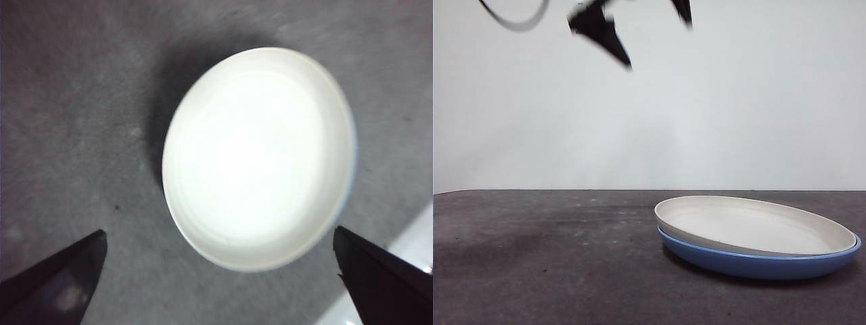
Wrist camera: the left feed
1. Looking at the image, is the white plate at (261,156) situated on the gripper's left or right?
Right.
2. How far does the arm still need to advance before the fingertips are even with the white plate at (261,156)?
18.8 cm.
